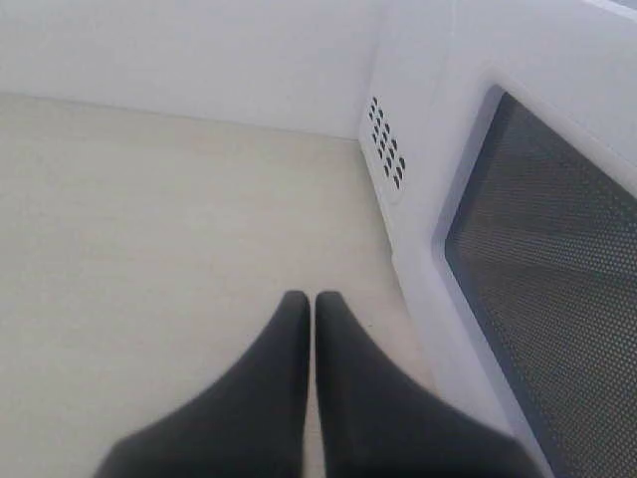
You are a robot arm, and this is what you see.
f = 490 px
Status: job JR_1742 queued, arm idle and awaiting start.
**What's the z-distance of the spot at (x=187, y=390) from the camera in cm?**
approximately 31.1 centimetres

**Along the viewing direction, how far away is the spot at (x=423, y=147) in cm?**
approximately 40.0 centimetres

**What's the front-to-back distance from the spot at (x=626, y=154) to the white wall seen at (x=198, y=50), relative to the camera in cm?**
approximately 40.1 centimetres

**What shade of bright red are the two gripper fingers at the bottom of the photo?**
The gripper fingers are not red; they are black.

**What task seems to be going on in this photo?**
None evident; the gripper is over an empty surface

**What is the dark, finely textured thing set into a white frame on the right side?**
A dark mesh panel

**Estimate the distance that separates the white wall seen at (x=198, y=50) and the spot at (x=459, y=143). Give it in cm.**
approximately 37.3 centimetres

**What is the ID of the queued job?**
JR_1742

